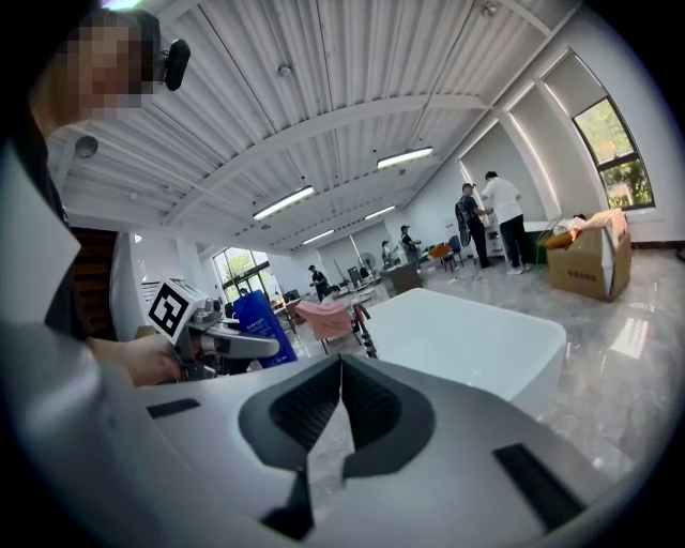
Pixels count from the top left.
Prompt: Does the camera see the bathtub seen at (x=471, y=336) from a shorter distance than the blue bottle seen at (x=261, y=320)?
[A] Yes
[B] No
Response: [B]

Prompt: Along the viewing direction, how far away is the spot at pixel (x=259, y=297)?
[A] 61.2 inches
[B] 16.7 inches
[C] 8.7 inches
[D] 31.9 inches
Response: [C]

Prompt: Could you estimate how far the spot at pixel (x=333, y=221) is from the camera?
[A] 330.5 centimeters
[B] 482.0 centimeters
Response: [B]

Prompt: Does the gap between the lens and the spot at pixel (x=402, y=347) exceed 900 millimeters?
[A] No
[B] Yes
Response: [B]

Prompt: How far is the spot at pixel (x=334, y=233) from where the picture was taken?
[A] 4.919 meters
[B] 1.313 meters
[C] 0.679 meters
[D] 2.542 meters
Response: [A]

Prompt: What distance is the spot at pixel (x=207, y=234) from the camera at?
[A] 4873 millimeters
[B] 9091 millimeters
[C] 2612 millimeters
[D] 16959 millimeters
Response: [C]

